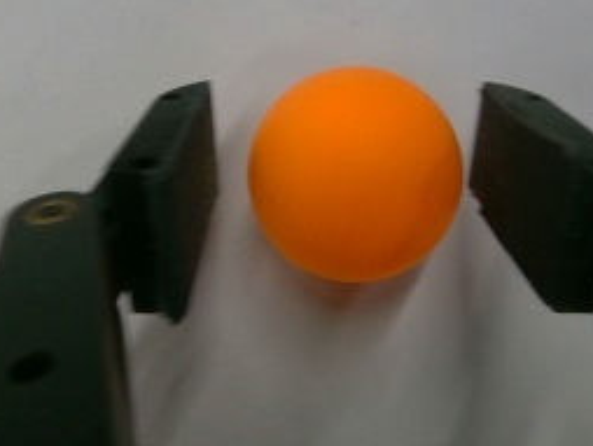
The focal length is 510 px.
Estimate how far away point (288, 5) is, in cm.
13.1
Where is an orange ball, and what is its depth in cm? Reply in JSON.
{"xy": [356, 171], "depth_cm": 7.8}
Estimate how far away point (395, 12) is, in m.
0.135
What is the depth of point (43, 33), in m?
0.119
